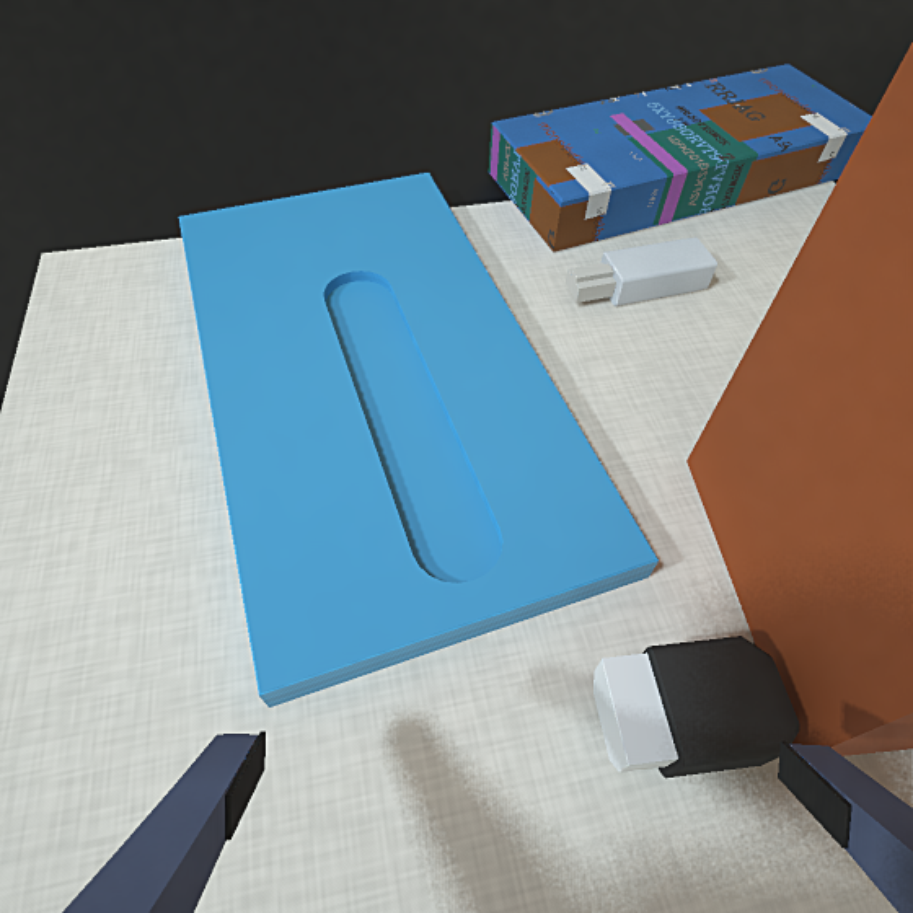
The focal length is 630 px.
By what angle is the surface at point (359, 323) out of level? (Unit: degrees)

0 deg

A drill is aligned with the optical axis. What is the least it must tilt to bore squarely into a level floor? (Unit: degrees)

36 deg

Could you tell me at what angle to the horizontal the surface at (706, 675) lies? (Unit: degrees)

0 deg

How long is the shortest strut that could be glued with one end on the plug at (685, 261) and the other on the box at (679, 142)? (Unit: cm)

2.0 cm

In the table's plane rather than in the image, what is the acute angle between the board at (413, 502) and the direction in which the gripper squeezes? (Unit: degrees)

70 deg

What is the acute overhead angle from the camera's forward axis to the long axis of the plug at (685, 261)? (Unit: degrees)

73 deg

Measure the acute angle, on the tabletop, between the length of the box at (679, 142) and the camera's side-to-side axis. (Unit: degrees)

23 deg

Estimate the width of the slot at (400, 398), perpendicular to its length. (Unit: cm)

2.5 cm

